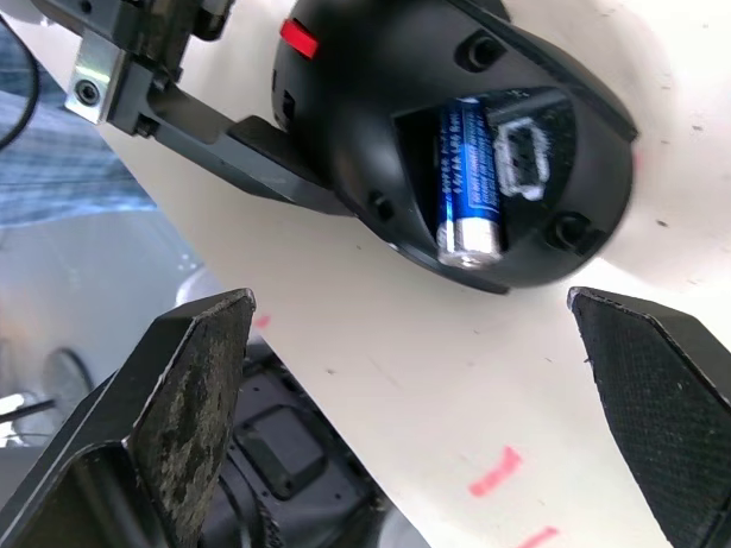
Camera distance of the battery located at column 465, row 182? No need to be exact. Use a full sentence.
The distance between the lens and the battery located at column 465, row 182 is 0.11 m.
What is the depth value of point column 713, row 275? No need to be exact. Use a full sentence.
The camera depth at point column 713, row 275 is 0.10 m.
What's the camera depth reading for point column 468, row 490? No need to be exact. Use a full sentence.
Relative to the camera, point column 468, row 490 sits at a depth of 0.15 m.
